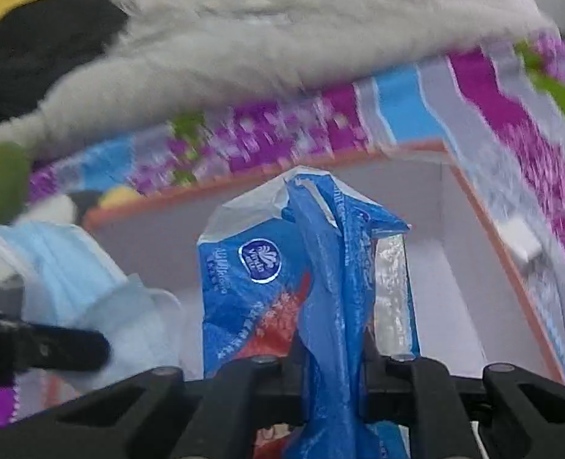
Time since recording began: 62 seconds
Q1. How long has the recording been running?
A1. 62 seconds

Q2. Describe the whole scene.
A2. A shiny blue wrapper with some red and clear parts is at the black gripper in front of an open, pale-lined box. The box rests on a purple, blue, green and white patterned cloth, with a bunched-up pale fabric behind it. Something pale blue and white, which looks soft or crumpled, is at the left.

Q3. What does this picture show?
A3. A black gripper is at a crumpled blue plastic wrapper above an open box on a colourful patterned cloth.

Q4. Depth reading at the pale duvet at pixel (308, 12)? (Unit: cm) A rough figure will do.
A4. 69

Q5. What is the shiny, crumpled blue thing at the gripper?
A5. A plastic wrapper

